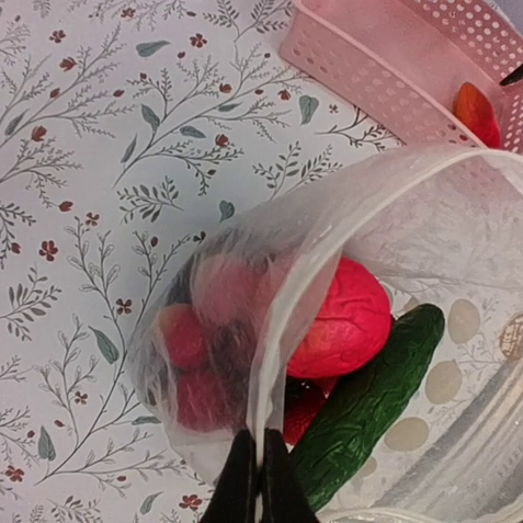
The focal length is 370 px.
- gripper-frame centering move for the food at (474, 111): 0.229 metres right, 0.082 metres up
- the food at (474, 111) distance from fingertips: 0.390 metres
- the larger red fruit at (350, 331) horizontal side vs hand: right
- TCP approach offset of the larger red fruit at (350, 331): 0.065 metres
